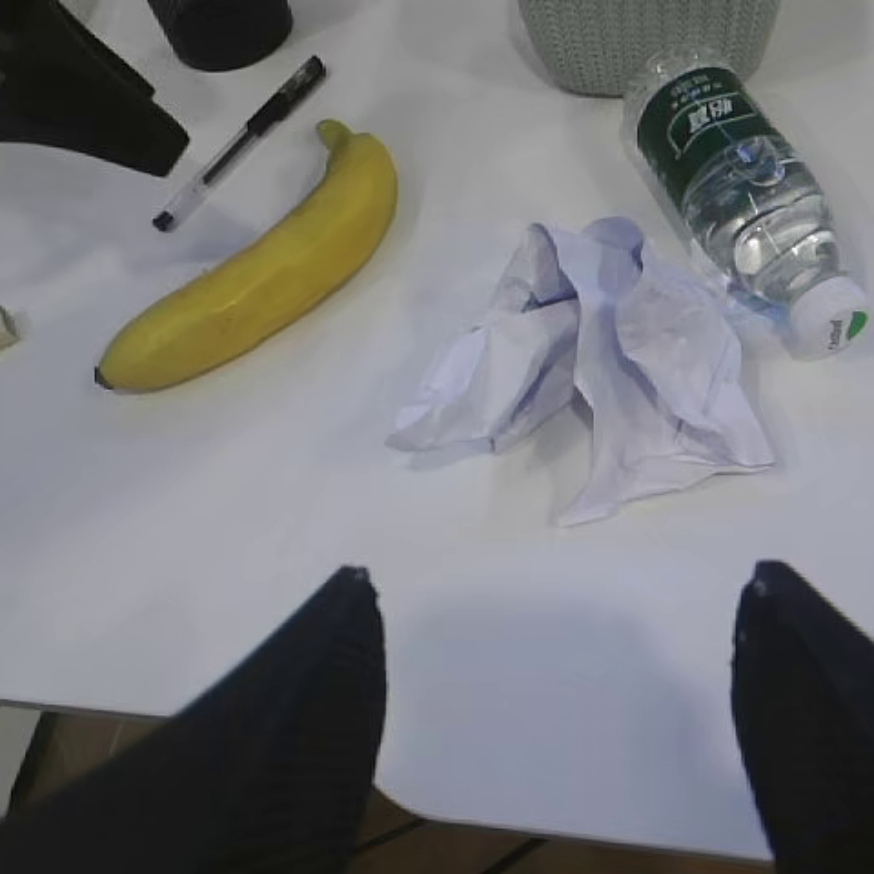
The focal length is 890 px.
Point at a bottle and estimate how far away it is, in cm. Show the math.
Position in the image: (747, 199)
Edges: (695, 240), (804, 163)
Span in pixels = √((804 - 695)² + (240 - 163)²) = 133 px
Real span ≈ 5.8 cm
Distance from the camera = focal length · real span / span in pixels = 890 · 5.8 / 133 = 38.8 cm
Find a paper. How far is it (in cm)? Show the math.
Position in the image: (598, 319)
Edges: (488, 317), (710, 476)
Span in pixels = √((710 - 488)² + (476 - 317)²) = 273 px
Real span ≈ 11.5 cm
Distance from the camera = focal length · real span / span in pixels = 890 · 11.5 / 273 = 37.5 cm
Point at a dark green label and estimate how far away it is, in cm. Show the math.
Position in the image: (701, 113)
Edges: (649, 163), (745, 91)
Span in pixels = √((745 - 649)² + (163 - 91)²) = 120 px
Real span ≈ 5.5 cm
Distance from the camera = focal length · real span / span in pixels = 890 · 5.5 / 120 = 40.8 cm
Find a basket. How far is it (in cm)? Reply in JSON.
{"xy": [592, 44], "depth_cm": 47.5}
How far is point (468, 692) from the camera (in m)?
0.35
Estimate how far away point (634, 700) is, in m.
0.34
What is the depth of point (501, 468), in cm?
39.5
